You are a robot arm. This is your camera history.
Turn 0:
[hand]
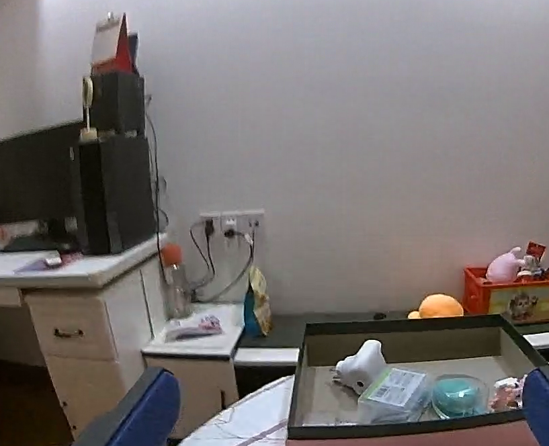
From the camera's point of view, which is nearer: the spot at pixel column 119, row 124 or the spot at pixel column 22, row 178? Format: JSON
{"value": "spot at pixel column 119, row 124"}
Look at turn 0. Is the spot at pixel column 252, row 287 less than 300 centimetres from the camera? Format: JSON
{"value": true}
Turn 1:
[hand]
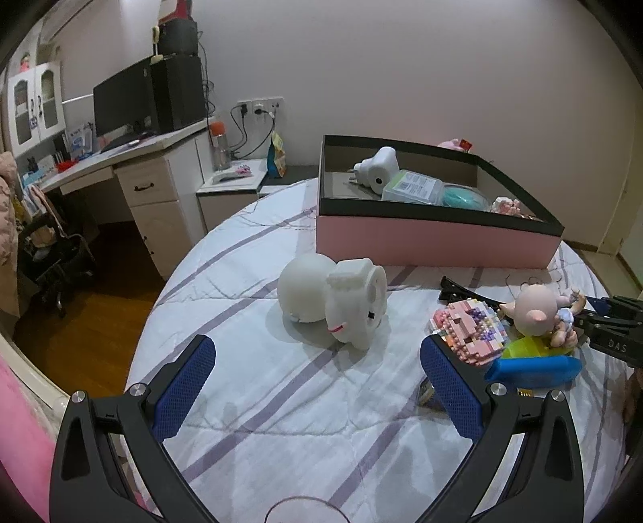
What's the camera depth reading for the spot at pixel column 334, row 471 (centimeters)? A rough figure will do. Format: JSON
{"value_cm": 9}
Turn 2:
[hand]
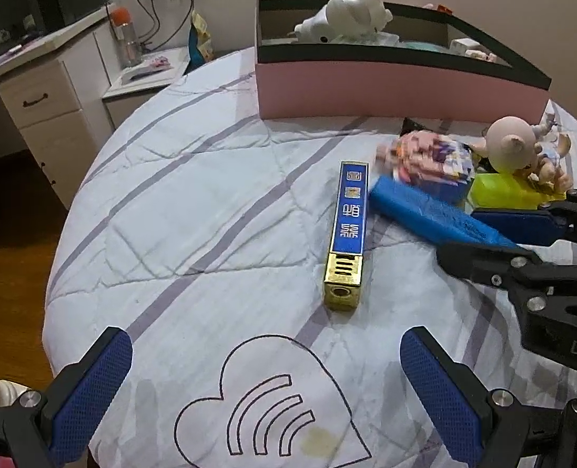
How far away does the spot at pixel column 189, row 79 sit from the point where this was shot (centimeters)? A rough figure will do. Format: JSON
{"value_cm": 30}
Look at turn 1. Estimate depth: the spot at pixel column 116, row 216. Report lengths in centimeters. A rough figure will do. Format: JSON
{"value_cm": 156}
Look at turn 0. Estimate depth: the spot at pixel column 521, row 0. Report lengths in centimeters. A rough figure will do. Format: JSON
{"value_cm": 123}
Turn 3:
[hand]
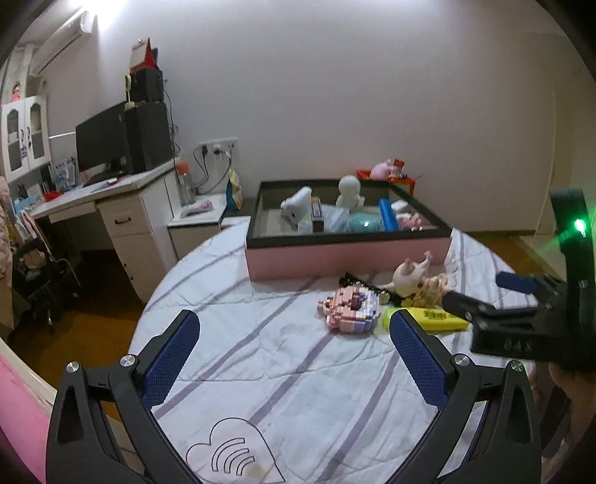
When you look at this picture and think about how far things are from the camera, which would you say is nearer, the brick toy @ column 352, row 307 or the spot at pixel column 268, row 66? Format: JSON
{"value": "brick toy @ column 352, row 307"}
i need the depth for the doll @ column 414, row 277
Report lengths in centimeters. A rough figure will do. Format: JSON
{"value_cm": 22}
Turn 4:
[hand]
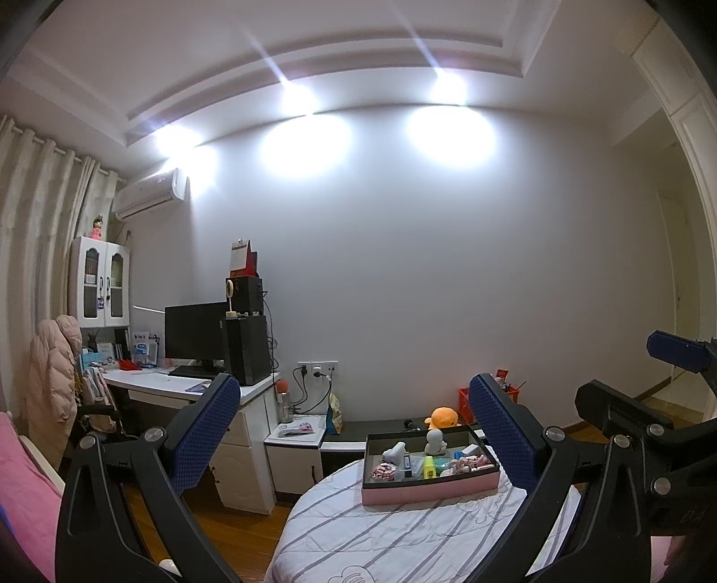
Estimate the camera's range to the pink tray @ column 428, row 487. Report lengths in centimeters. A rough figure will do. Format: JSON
{"value_cm": 42}
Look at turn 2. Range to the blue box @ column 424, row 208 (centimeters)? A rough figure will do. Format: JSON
{"value_cm": 16}
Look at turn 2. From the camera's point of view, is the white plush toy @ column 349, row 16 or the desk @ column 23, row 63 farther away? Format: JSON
{"value": "desk"}
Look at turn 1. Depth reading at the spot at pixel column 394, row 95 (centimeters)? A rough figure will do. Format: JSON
{"value_cm": 101}
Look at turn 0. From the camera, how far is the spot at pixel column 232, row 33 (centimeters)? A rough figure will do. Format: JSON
{"value_cm": 142}
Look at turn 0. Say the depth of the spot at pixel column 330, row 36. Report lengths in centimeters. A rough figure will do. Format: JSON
{"value_cm": 137}
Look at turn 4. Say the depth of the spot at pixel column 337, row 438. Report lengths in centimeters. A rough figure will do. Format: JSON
{"value_cm": 136}
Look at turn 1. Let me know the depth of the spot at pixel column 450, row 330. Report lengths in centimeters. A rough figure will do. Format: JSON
{"value_cm": 14}
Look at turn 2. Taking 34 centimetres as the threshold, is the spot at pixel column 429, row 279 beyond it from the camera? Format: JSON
{"value": false}
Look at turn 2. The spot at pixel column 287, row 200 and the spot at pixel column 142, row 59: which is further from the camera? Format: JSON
{"value": "spot at pixel column 142, row 59"}
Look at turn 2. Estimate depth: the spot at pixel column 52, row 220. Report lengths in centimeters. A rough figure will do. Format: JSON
{"value_cm": 116}
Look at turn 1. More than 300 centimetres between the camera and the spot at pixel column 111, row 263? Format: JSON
{"value": false}
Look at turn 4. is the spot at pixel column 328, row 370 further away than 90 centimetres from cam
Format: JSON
{"value": true}
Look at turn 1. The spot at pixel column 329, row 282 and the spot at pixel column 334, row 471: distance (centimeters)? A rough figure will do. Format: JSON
{"value_cm": 10}
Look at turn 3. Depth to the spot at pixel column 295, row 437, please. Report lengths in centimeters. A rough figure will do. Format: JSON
{"value_cm": 12}
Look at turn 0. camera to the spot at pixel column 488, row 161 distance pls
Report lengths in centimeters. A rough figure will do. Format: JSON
{"value_cm": 135}
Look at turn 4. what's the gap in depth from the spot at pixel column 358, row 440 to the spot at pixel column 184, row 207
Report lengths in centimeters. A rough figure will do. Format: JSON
{"value_cm": 51}
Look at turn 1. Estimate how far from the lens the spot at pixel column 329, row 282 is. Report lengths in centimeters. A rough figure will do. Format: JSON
{"value_cm": 13}
